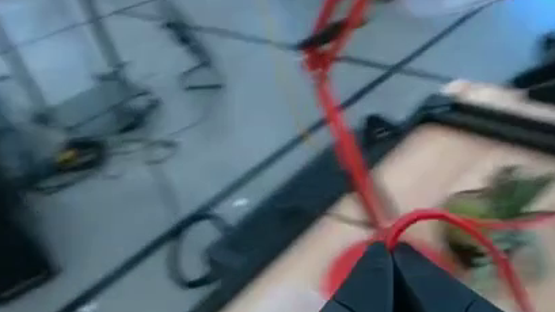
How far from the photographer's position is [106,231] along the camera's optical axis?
6.710 ft

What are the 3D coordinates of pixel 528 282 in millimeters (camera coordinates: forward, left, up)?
(461, -288, -146)

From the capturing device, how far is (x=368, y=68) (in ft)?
9.973

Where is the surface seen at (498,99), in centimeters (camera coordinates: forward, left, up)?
(76.5, -40.8, 10.5)

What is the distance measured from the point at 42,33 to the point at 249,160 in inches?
112.69

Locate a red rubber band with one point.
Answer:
(502, 250)

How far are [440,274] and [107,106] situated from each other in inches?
117.78

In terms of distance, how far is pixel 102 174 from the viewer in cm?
245.2

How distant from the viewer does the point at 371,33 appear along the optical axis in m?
3.587

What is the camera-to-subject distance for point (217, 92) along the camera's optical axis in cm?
307.9

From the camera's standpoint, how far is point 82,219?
2.156 m

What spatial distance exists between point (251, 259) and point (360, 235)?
14.7 centimetres

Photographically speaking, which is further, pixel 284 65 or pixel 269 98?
pixel 284 65

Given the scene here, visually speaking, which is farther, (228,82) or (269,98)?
(228,82)

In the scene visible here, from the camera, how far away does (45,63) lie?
12.473 feet

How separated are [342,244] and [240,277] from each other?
0.137 metres

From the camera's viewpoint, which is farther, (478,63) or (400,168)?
(478,63)

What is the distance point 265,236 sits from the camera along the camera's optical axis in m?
0.596
